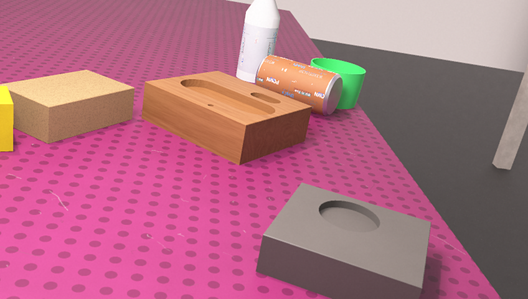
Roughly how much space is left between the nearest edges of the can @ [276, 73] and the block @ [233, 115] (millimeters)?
77 mm
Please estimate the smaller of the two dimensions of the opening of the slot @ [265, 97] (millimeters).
22 mm
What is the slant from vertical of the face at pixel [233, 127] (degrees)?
0°
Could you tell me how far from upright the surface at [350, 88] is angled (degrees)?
3°
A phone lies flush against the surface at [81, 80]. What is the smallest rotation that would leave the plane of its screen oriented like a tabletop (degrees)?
0°
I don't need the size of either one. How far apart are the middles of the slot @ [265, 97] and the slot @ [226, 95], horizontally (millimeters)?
52 mm
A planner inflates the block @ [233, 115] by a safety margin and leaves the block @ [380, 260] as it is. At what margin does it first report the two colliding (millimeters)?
110 mm
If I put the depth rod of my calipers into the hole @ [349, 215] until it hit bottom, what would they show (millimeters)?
7 mm
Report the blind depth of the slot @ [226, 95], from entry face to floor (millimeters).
10 mm
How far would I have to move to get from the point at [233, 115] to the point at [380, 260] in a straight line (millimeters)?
268 mm
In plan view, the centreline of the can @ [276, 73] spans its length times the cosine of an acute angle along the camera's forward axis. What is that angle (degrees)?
66°
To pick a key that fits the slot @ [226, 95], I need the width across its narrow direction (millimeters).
50 mm
